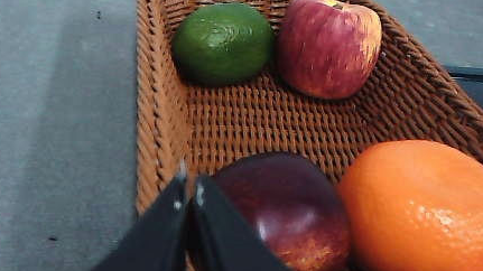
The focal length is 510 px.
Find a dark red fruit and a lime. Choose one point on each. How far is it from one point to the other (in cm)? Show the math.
Dark red fruit: at (287, 213), depth ≈ 19.7 cm
Lime: at (223, 43), depth ≈ 33.8 cm
Offset in the image plane ≈ 7.5 cm
Depth offset = 33.8 − 19.7 = 14.1 cm
Straight-line distance = √(offset in the image plane² + depth offset²) = √(7.5² + 14.1²) = 16.0 cm
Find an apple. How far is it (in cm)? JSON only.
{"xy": [328, 45], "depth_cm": 33.7}
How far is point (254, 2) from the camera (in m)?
0.411
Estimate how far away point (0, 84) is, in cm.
35.6
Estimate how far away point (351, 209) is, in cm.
22.9
